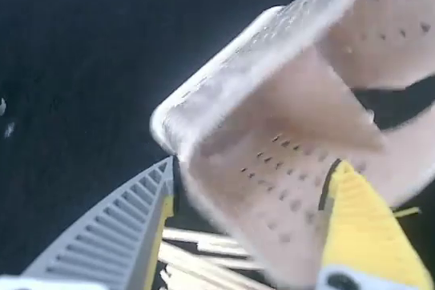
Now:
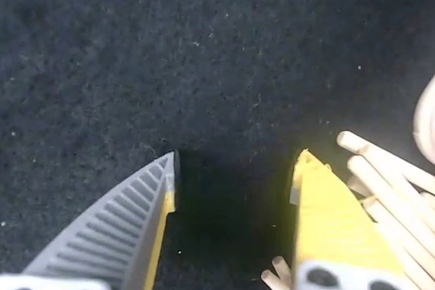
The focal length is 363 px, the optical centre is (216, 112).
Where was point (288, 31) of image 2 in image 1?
hidden
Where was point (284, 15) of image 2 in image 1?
hidden
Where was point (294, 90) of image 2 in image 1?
hidden
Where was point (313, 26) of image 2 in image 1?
hidden
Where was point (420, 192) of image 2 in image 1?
[204, 262]
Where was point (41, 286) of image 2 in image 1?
on the gripper
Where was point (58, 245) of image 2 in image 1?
on the gripper
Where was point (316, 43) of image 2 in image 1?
hidden
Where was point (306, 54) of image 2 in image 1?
hidden
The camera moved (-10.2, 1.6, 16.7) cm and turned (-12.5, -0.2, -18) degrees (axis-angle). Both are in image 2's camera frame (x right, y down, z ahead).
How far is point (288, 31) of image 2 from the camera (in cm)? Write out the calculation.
In image 1: hidden, so can't triangulate
Depth ≈ 11.4 cm
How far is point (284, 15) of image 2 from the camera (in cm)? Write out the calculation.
In image 1: hidden, so can't triangulate
Depth ≈ 11.3 cm
